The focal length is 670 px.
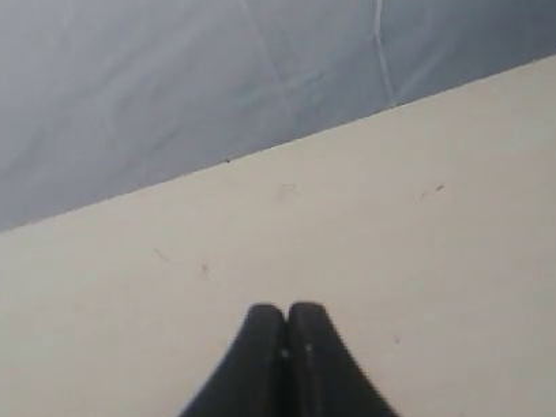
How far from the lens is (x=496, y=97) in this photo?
63.1 cm

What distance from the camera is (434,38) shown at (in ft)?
2.643

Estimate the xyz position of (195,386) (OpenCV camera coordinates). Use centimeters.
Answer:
(-5.1, 11.1, 42.8)

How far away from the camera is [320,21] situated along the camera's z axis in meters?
0.788

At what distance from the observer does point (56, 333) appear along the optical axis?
1.716 feet

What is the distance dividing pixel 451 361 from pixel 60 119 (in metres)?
0.591

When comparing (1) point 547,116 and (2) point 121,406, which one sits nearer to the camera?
(2) point 121,406

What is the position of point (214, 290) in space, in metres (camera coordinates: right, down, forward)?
(-0.047, 0.062, 0.508)

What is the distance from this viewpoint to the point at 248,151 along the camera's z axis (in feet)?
2.791

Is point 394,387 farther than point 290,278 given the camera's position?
No

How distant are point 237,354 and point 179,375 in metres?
0.359

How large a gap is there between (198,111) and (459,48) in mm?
329

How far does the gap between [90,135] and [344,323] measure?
1.641 feet

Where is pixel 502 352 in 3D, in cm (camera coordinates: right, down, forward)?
(12.4, 7.9, 37.6)

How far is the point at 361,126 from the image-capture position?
2.202ft

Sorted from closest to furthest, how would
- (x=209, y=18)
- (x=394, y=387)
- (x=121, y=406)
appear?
1. (x=394, y=387)
2. (x=121, y=406)
3. (x=209, y=18)

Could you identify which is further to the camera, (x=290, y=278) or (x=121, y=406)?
(x=290, y=278)

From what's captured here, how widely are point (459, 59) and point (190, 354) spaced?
21.23 inches

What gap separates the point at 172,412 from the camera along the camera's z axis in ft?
1.360

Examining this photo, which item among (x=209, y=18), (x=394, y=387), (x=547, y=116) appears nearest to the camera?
(x=394, y=387)

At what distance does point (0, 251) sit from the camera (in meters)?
0.676

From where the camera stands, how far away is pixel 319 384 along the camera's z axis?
0.088 metres

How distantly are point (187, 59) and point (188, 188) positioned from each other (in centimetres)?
20.1
